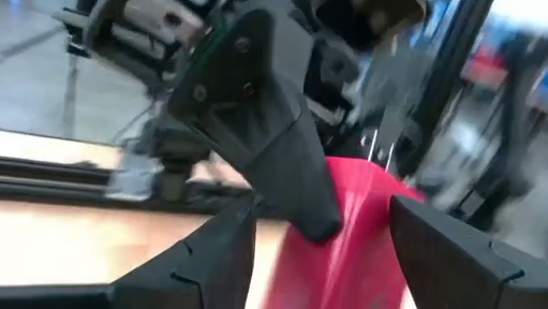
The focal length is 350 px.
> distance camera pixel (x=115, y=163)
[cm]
55.8
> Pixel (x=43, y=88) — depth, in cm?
262.3
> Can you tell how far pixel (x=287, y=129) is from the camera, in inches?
4.7
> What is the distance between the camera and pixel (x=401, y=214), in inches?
3.8
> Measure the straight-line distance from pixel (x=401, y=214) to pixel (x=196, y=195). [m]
0.459
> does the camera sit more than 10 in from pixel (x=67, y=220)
yes
